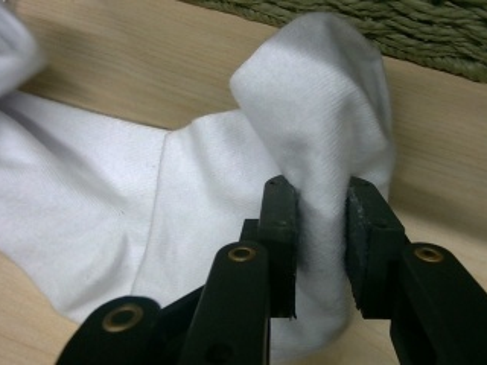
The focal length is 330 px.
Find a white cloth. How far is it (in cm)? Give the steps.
Position in the image: (110, 201)
Opposite edges: (16, 261), (392, 161)
Apparent span = sqrt((392 - 16)^2 + (261 - 161)^2) = 389 px
True span ≈ 15.5 cm
Distance = focal length * true span / apparent span = 330 * 15.5 / 389 = 13.1 cm
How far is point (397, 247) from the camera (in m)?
0.07
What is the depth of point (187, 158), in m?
0.12
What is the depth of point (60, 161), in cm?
13.6
